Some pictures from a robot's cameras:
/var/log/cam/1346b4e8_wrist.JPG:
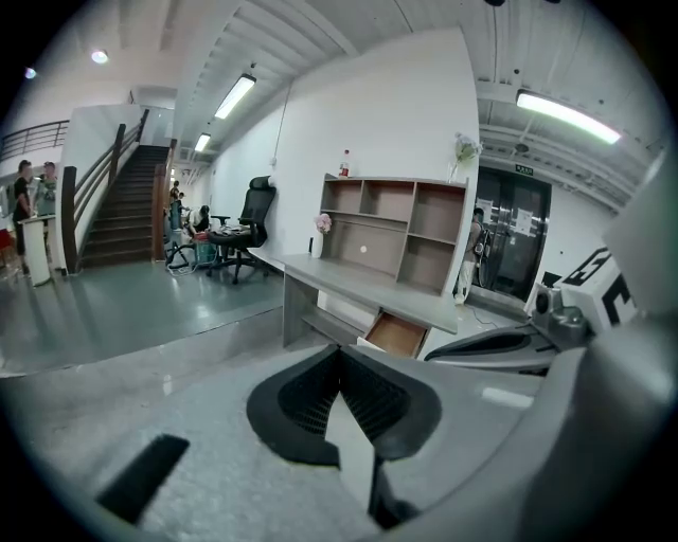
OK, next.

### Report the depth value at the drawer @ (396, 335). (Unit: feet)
Roughly 2.0 feet

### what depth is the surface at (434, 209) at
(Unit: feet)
Roughly 2.6 feet

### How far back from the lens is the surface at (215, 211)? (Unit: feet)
Roughly 10.2 feet

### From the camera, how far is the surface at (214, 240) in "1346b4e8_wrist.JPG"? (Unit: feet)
Roughly 4.6 feet

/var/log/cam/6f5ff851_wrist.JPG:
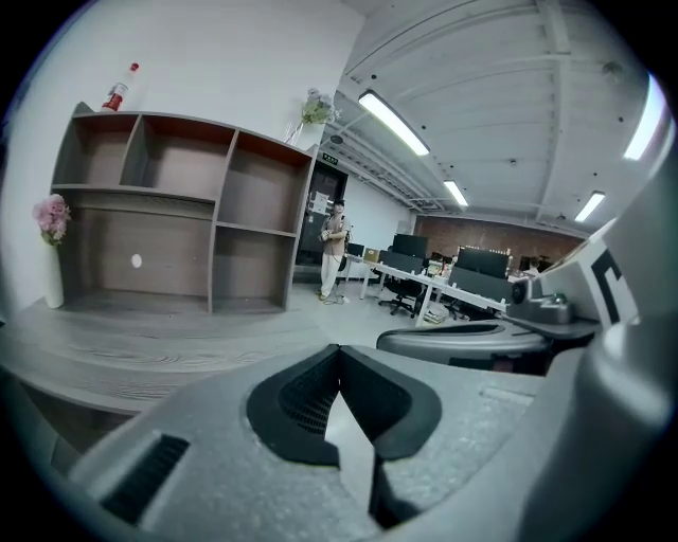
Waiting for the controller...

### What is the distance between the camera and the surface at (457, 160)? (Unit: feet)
Roughly 7.0 feet

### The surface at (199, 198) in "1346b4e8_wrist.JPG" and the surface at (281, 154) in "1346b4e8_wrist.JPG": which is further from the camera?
The surface at (199, 198) in "1346b4e8_wrist.JPG"

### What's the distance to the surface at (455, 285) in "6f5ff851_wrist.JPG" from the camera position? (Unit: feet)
Roughly 5.7 feet

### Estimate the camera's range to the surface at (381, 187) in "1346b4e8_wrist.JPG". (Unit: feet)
Roughly 3.1 feet

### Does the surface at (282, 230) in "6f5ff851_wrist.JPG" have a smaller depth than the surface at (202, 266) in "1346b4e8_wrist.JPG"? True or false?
True

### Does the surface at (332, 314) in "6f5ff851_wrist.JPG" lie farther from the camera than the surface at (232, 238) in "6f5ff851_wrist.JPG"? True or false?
True

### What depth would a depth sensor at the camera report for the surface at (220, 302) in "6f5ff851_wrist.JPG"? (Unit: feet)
Roughly 1.6 feet

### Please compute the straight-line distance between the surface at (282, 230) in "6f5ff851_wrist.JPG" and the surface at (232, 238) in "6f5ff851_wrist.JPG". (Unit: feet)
Roughly 0.6 feet

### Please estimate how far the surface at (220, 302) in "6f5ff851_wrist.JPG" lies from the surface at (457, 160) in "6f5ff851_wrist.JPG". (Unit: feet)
Roughly 12.1 feet

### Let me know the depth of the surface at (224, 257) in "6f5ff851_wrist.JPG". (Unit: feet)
Roughly 1.6 feet

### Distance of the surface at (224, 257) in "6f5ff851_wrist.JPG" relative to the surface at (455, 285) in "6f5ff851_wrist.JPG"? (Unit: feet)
Roughly 7.3 feet

